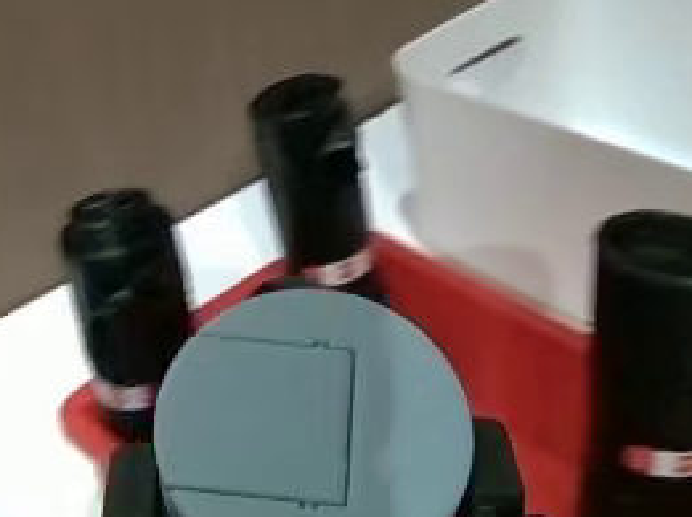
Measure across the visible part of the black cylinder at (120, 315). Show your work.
Real size ≈ 3.7 cm
Opposite edges: (80, 324), (184, 301)
Size in the image = √((184 − 80)² + (324 − 301)²) = 107 px
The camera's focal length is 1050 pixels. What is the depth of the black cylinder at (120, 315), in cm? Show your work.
Depth = focal length × real size ÷ size in the image = 1050 × 3.7 ÷ 107 = 36.3 cm
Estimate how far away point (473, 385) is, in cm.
47.5
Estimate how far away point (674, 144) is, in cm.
64.7
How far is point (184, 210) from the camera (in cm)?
65.2
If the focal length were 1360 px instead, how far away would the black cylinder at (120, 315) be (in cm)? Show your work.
Depth = focal length × real size ÷ size in the image = 1360 × 3.7 ÷ 107 = 47.0 cm
